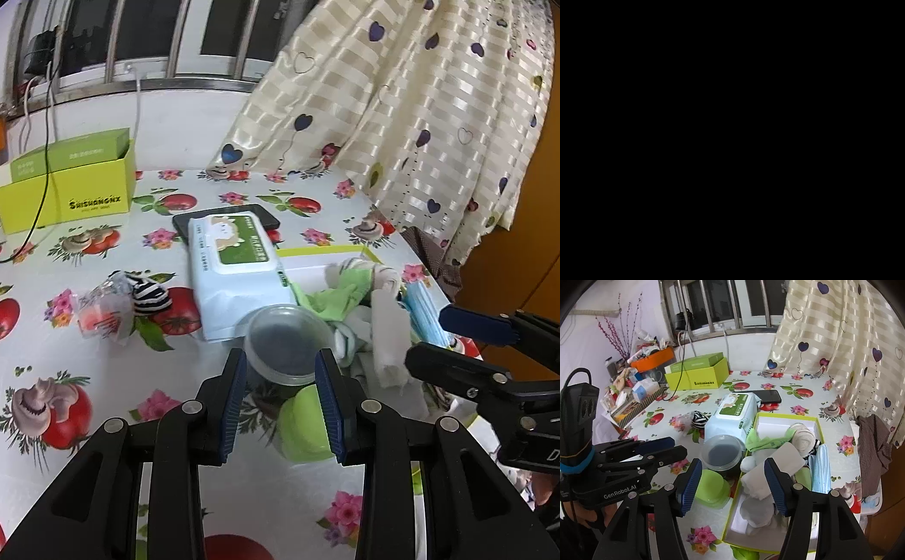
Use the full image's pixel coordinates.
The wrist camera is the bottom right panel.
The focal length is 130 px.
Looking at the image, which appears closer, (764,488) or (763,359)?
(764,488)

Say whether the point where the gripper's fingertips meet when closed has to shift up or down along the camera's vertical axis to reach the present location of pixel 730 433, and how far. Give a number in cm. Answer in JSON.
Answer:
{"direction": "up", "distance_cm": 2.4}

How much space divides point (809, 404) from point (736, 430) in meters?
0.27

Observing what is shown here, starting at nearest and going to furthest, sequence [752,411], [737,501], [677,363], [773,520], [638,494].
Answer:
[638,494], [773,520], [737,501], [752,411], [677,363]

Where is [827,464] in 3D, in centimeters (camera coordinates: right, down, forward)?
(14.5, 5.8, 15.6)

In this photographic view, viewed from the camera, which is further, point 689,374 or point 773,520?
point 689,374

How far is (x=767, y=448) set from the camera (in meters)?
0.21

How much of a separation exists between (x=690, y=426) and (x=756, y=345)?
451mm

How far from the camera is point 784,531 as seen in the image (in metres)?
0.13

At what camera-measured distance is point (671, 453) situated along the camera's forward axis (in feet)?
0.46

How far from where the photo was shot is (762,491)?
15.1 centimetres

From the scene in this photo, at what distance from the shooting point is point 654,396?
560 mm

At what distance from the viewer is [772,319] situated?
0.42m

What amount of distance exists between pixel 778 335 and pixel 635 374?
80.0cm

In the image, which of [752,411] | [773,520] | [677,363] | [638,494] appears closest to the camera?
[638,494]

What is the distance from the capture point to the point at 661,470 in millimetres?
268

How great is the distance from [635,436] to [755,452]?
417 mm

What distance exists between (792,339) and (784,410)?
301 mm

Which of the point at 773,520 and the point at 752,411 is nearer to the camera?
the point at 773,520

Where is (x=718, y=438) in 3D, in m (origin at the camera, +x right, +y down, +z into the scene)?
(-0.024, 0.022, 0.237)

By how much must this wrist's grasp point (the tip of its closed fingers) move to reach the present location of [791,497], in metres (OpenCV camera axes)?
(0.036, 0.008, -0.061)

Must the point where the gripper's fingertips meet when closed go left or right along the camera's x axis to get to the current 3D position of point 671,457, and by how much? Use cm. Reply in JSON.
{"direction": "left", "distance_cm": 7.0}

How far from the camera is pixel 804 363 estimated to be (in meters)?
0.44

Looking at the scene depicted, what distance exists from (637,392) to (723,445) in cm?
59.6

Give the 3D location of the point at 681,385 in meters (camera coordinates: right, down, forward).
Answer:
(-0.229, -0.187, 0.554)

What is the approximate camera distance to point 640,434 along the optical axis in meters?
0.38

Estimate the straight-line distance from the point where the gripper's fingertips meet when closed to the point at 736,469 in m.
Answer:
0.09
